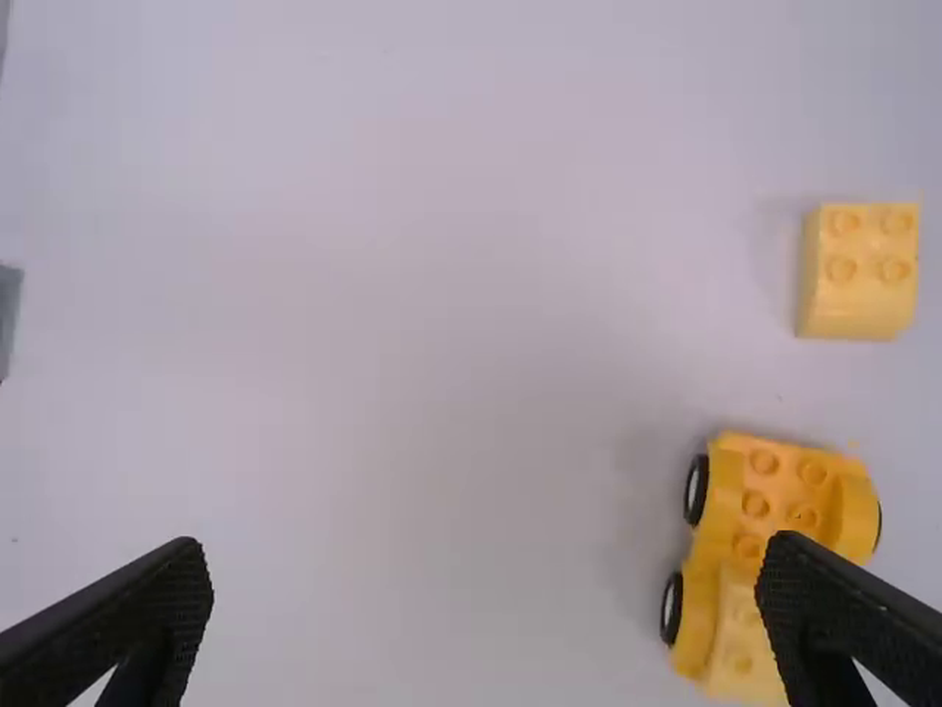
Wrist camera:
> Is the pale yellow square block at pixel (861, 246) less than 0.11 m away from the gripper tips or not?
no
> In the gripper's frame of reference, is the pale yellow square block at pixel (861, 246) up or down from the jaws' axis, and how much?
up: 0.022 m
